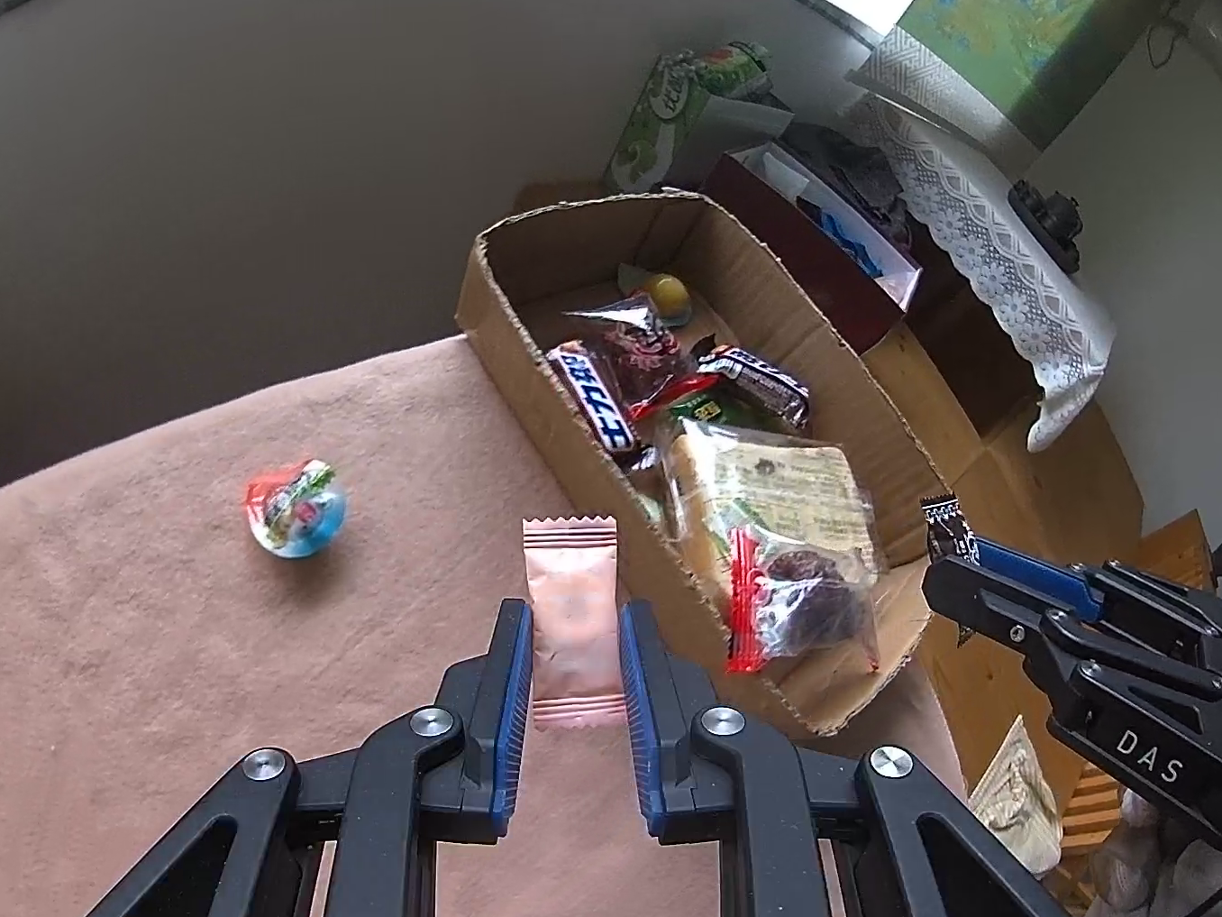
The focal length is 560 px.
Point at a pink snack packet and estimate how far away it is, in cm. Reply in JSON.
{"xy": [569, 596], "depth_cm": 12.5}
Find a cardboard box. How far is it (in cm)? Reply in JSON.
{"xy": [497, 325], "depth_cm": 22.9}
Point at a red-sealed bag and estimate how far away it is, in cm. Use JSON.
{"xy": [795, 604], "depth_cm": 18.1}
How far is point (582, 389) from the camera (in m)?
0.250
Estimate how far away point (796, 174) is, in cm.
64.7
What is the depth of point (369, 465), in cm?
23.2
